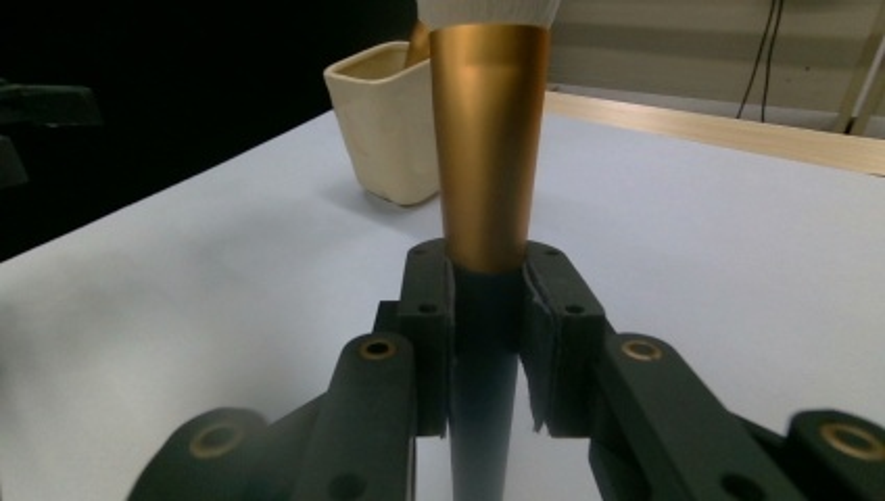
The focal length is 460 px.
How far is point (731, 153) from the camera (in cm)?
35.9
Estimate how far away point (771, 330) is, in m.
0.229
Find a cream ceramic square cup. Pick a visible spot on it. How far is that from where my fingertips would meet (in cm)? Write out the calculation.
Where the fingertips would meet: pixel (477, 276), depth ≈ 11.2 cm
Cream ceramic square cup: pixel (378, 90), depth ≈ 31.0 cm
Forward = object depth - fingertip depth = 31.0 - 11.2 = 19.8 cm
Right of the fingertips ≈ -5.2 cm
Down from the fingertips ≈ -11.5 cm
Straight-line distance = √(forward² + right² + down²) = √(19.8² + (-5.2)² + (-11.5)²) = 23.5 cm
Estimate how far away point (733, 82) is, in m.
1.271
